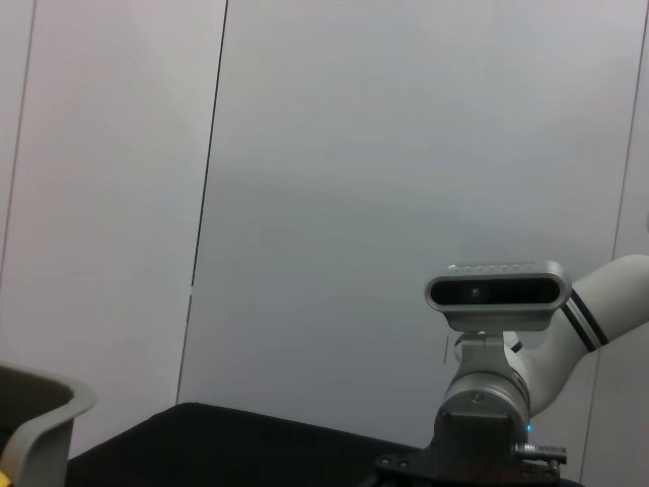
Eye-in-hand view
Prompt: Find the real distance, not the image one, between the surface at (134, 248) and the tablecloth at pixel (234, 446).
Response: About 286 mm, straight-line.

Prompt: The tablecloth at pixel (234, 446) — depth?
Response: I'd estimate 800 mm.

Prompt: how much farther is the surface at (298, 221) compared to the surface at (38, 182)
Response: Something like 308 mm.

